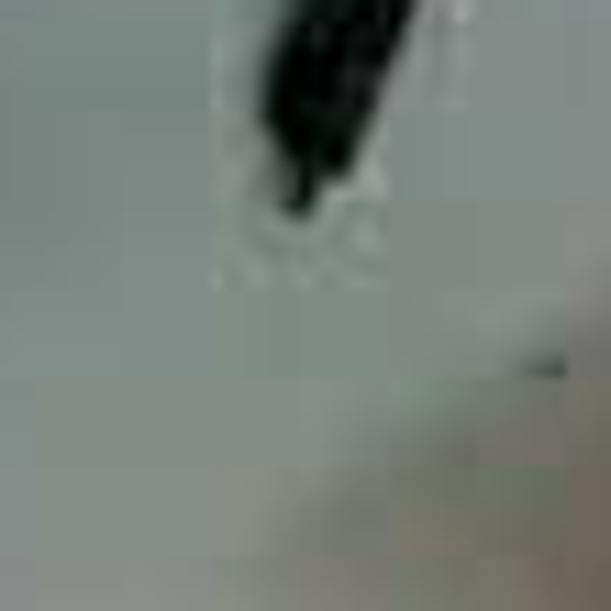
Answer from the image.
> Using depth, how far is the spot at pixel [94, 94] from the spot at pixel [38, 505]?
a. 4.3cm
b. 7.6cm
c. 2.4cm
b
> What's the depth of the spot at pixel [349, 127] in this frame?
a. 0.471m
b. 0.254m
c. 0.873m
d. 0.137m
b
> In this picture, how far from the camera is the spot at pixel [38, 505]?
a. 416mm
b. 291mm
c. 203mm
b
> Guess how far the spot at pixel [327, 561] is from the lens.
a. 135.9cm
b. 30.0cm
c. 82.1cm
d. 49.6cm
b
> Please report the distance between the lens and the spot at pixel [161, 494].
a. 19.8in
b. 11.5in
b
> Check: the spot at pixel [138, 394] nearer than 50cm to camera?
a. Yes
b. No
a
